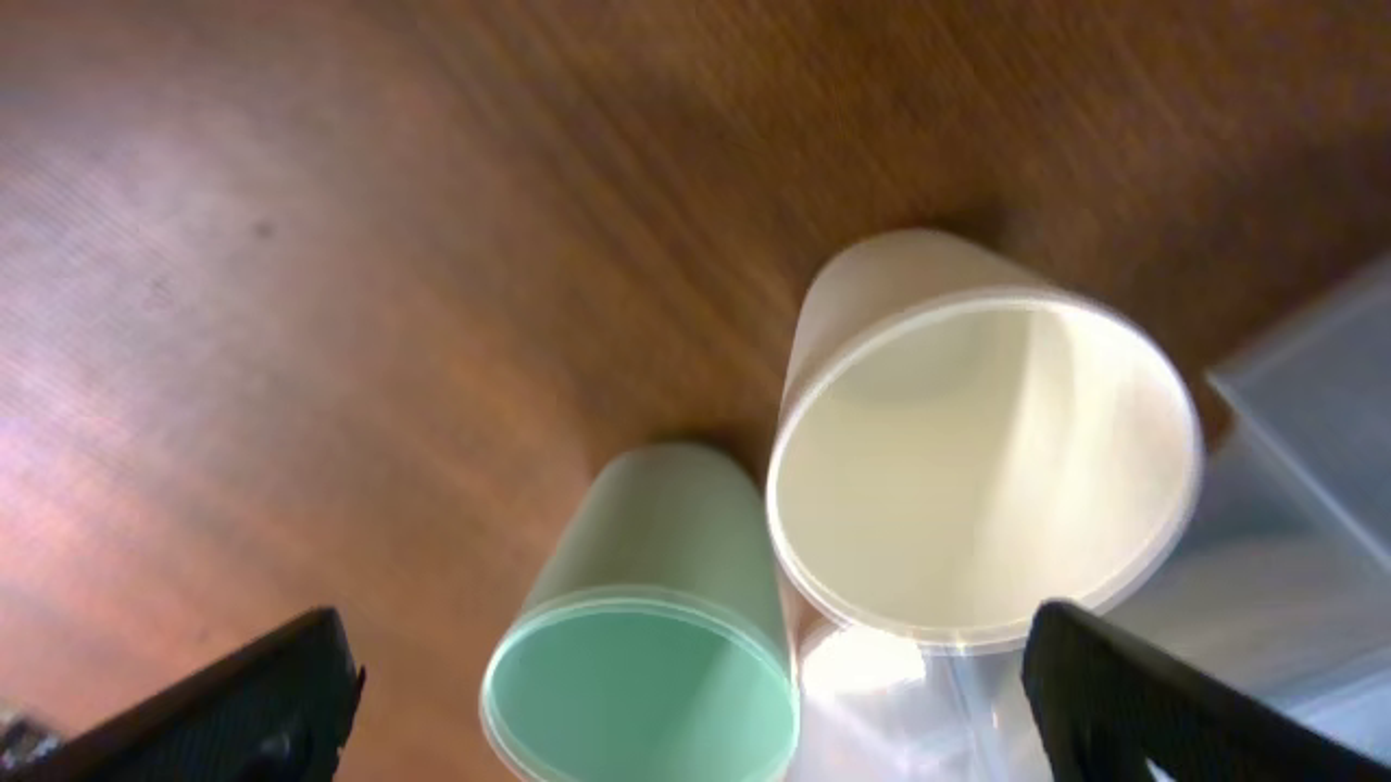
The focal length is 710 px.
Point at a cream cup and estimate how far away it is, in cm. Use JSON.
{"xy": [979, 465], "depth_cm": 18.1}
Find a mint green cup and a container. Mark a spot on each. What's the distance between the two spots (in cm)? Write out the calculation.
Mint green cup: at (642, 654), depth ≈ 21.5 cm
Container: at (1326, 413), depth ≈ 19.9 cm
Gap across the image ≈ 21.0 cm
Depth gap = 21.5 - 19.9 = 1.6 cm
Straight-line distance = √(gap across the image² + depth gap²) = √(21.0² + 1.6²) = 21.1 cm
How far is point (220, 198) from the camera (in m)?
0.205
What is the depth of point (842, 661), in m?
0.262
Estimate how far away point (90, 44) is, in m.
0.188
